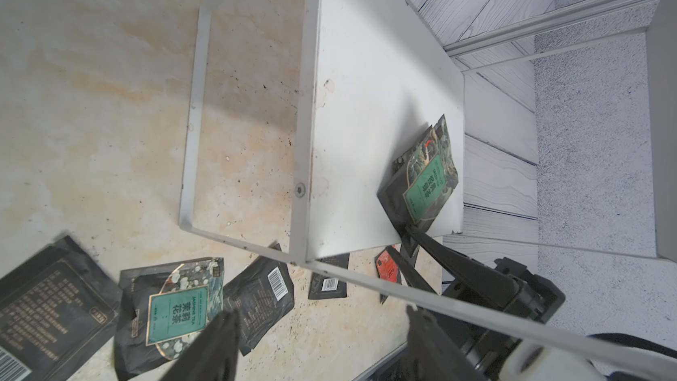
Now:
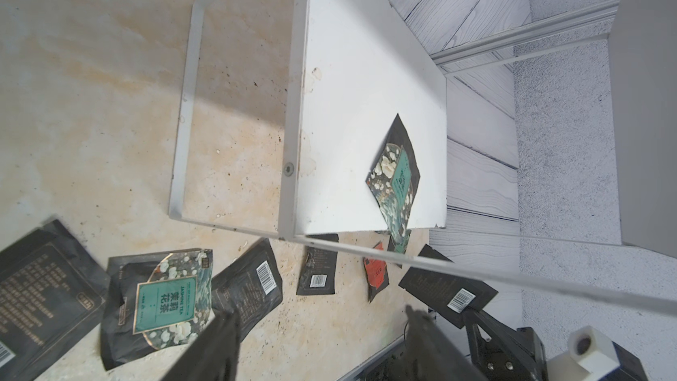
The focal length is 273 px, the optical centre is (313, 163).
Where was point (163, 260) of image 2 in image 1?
[174, 271]
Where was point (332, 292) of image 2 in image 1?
[344, 295]
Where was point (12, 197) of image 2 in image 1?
[23, 215]
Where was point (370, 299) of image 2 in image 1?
[382, 300]
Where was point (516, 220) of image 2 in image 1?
[534, 219]
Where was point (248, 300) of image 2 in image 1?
[260, 306]
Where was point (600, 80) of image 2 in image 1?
[629, 71]
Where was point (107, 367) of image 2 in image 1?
[121, 379]
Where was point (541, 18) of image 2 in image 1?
[566, 5]
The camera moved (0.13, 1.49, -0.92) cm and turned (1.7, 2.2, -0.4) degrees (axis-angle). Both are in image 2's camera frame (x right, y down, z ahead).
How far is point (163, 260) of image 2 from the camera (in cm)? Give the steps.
In image 1: (174, 271)
Lens distortion: small, but non-square pixels can throw off triangulation
Depth: about 24.8 cm
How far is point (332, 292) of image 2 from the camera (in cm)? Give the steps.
In image 1: (344, 295)
Lens distortion: small, but non-square pixels can throw off triangulation
Depth: about 43.1 cm
